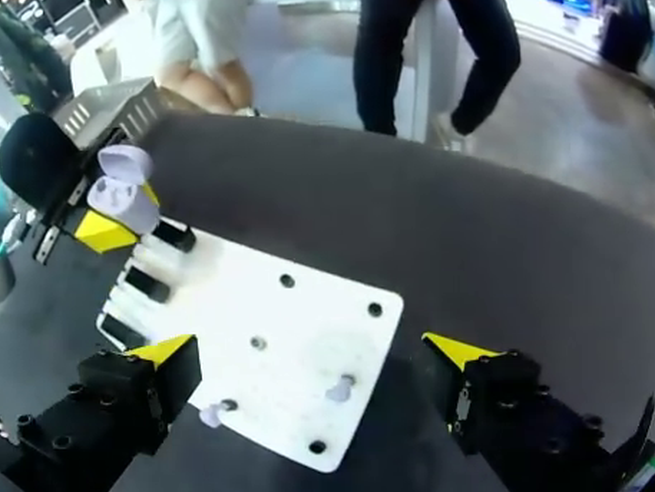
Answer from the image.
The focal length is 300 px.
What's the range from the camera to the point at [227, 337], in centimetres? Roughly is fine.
25 cm
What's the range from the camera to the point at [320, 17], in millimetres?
1983 mm
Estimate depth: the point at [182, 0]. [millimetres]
701 mm
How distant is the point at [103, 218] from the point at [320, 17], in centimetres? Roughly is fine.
261 cm
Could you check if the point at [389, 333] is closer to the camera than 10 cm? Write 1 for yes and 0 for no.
0
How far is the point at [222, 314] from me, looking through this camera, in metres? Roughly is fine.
0.26 m
